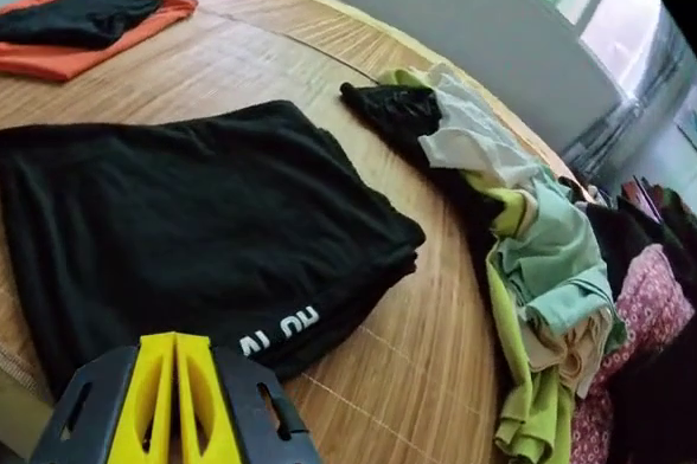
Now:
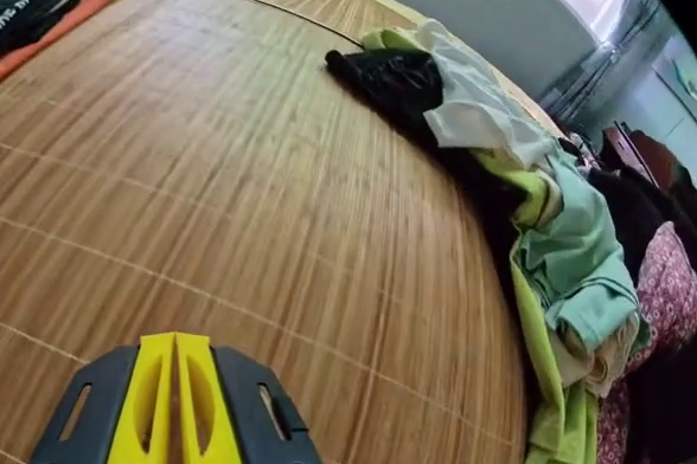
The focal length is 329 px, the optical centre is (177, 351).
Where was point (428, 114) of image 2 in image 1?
[422, 139]
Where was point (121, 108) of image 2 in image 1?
[168, 110]
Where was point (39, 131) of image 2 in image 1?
[103, 118]
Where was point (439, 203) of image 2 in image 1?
[422, 212]
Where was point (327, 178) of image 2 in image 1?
hidden
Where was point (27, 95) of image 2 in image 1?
[96, 91]
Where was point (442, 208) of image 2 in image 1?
[425, 217]
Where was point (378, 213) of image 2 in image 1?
hidden
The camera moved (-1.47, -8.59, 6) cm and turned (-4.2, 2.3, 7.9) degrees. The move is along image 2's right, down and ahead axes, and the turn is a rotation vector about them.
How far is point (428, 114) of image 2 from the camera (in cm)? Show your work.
In image 1: (422, 139)
Lens distortion: too large to triangulate
Depth by eye ~ 28.4 cm
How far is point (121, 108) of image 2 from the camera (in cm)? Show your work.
In image 1: (168, 110)
Lens distortion: too large to triangulate
Depth by eye ~ 26.3 cm
